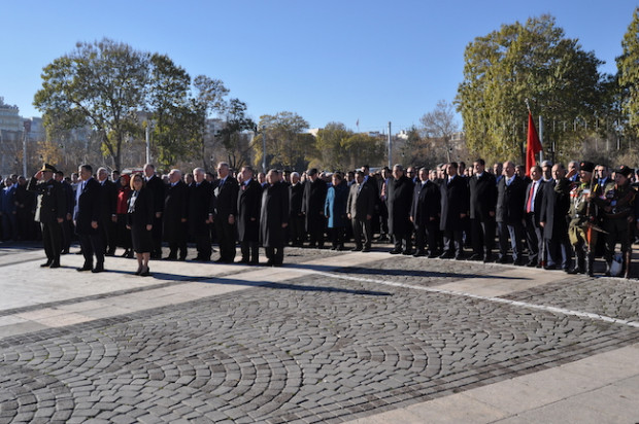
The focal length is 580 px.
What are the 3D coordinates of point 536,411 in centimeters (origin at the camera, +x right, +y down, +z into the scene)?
(157, 144, 421)

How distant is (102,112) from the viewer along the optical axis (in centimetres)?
3966

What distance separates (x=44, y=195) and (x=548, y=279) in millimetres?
9878

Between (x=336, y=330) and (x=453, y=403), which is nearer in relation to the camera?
(x=453, y=403)

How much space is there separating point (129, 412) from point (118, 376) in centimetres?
94

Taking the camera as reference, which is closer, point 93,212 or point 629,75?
point 93,212

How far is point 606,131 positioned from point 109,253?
33624mm

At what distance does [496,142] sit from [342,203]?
2741cm

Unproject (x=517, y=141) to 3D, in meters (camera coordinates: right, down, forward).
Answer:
(12.73, -4.53, 37.25)

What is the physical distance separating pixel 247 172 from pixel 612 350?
8.12 m

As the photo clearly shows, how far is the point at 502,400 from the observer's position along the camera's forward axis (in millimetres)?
4430

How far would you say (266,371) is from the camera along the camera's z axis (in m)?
5.33

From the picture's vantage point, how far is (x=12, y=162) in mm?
77438

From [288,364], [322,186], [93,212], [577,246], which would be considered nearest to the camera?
[288,364]

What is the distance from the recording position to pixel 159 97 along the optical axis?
1614 inches

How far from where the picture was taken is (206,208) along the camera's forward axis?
1312 centimetres

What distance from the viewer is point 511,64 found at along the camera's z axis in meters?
37.8

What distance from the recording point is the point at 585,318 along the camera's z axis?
6.86 m

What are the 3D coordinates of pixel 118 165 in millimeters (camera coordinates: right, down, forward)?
(-14281, -3324, 41156)

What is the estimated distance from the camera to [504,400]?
14.5 ft

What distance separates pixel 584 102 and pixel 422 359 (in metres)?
35.1

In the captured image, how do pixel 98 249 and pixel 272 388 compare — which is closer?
pixel 272 388

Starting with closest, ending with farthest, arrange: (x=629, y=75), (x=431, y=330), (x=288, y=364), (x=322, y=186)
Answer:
(x=288, y=364) < (x=431, y=330) < (x=322, y=186) < (x=629, y=75)
